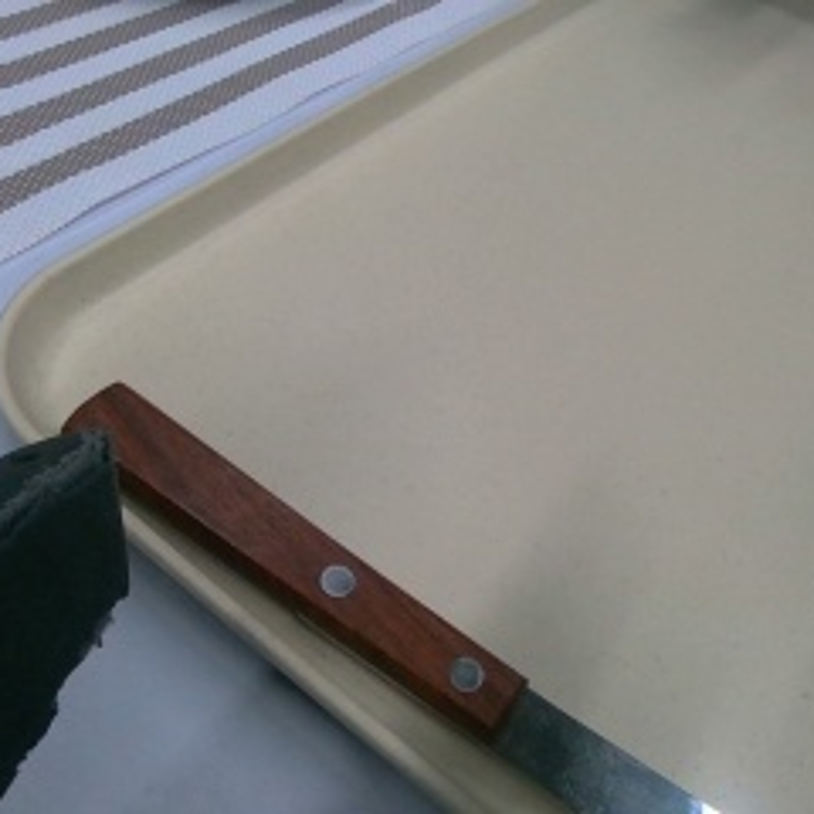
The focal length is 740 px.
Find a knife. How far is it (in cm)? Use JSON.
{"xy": [181, 483], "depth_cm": 13.8}
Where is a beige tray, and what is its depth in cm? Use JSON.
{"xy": [690, 239], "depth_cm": 22.9}
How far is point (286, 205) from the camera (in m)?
0.203
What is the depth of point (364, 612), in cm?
12.9
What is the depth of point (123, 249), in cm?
17.2
